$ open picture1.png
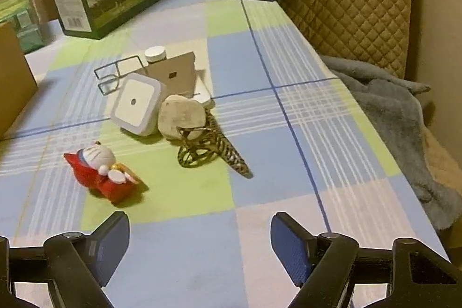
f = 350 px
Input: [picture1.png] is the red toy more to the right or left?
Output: Left.
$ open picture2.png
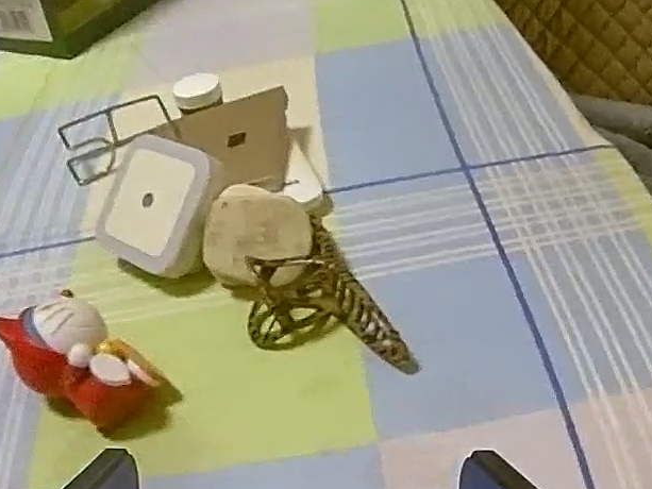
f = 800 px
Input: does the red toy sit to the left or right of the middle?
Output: Left.
